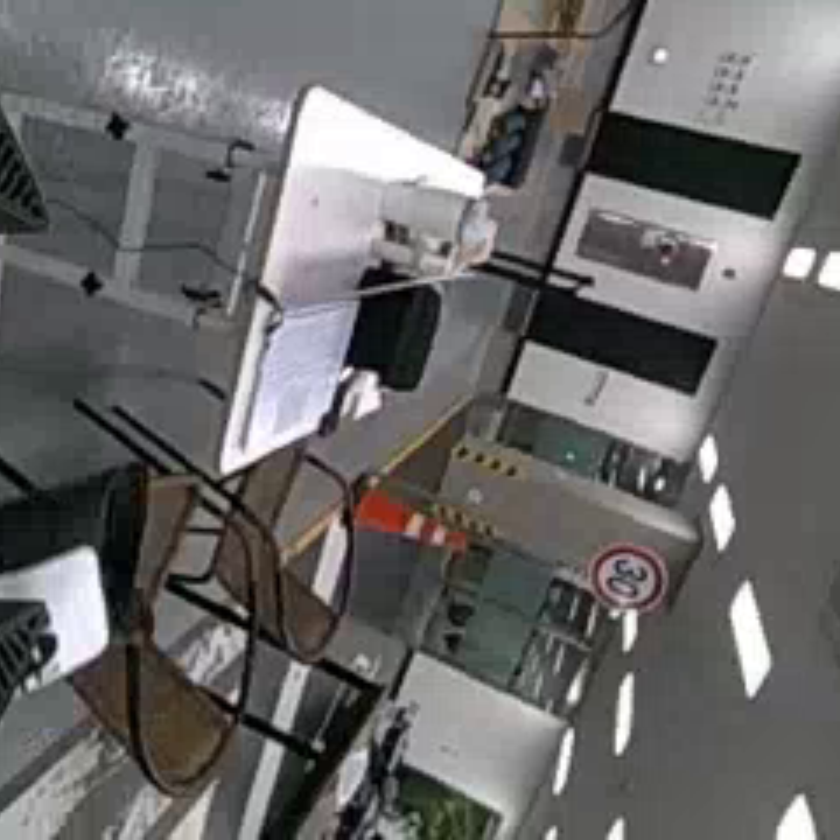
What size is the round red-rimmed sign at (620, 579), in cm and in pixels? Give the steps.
Real size ≈ 44.5 cm
Edges: (589, 579), (666, 579)
Apparent size = 666 − 589 = 77 px
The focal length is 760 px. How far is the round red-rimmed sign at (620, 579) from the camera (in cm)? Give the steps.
Distance = focal length × real size / apparent size = 760 × 44.5 / 77 = 439.2 cm
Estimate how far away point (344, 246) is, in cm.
134.7
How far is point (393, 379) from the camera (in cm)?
148.3
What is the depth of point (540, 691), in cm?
996.7
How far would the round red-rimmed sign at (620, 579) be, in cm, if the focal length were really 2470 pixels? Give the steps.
Distance = focal length × real size / apparent size = 2470 × 44.5 / 77 = 1427.5 cm
